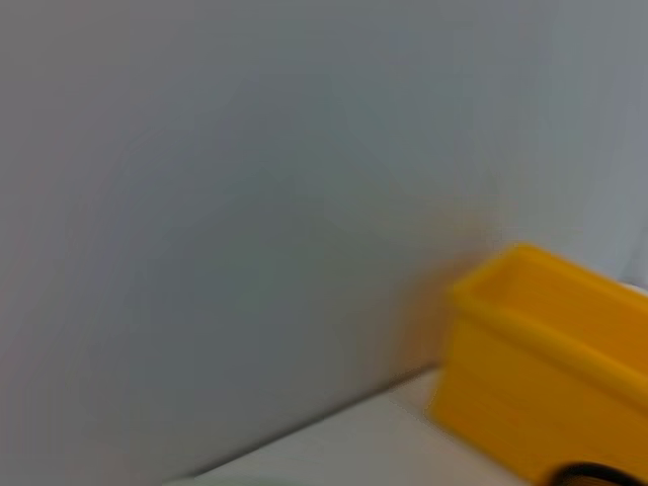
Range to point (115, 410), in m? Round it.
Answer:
about 0.32 meters
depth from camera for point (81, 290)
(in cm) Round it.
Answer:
about 27 centimeters
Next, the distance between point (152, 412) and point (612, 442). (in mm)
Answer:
about 284 millimeters
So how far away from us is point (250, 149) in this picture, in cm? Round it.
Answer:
about 29 centimeters
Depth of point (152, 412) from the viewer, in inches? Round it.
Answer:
about 13 inches
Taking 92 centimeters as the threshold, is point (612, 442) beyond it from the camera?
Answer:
no
